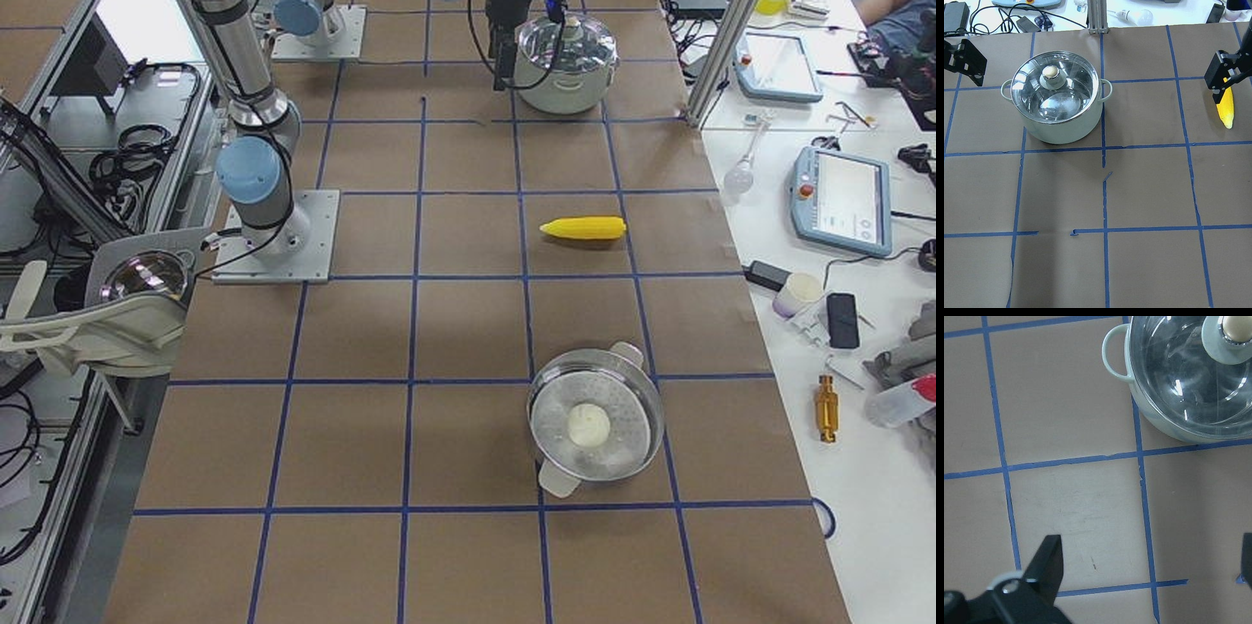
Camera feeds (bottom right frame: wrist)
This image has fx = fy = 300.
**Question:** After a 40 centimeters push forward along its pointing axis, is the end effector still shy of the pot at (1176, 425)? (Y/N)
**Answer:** N.

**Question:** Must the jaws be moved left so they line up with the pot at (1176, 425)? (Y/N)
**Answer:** N.

